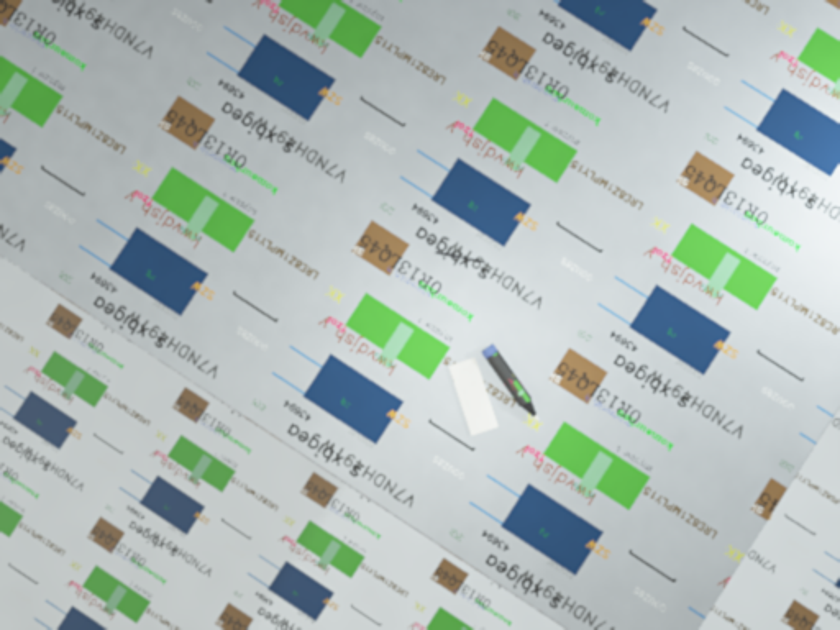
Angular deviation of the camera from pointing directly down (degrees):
2°
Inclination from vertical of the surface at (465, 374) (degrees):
90°
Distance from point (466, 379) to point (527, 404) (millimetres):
68 mm
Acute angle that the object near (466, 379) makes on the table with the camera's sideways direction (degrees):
72°
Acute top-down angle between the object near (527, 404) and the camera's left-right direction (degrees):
55°
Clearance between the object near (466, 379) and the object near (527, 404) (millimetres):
9 mm
